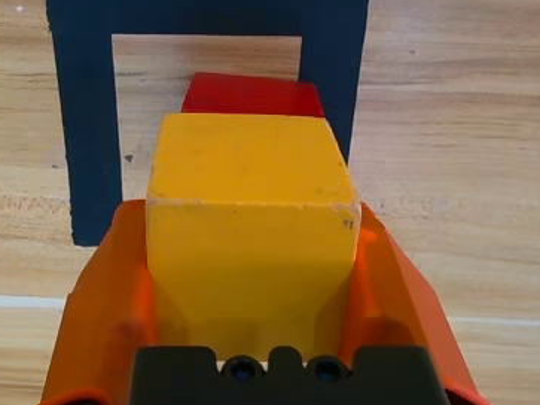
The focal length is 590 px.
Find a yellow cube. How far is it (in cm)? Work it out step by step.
Position in the image: (253, 207)
Endpoints: (148, 236), (357, 236)
Apparent size = 357 - 148 = 209 px
Actual size ≈ 4.0 cm
Distance = focal length * actual size / apparent size = 590 * 4.0 / 209 = 11.3 cm
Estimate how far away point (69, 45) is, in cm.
19.4
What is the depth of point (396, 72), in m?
0.192
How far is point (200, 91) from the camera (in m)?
0.181
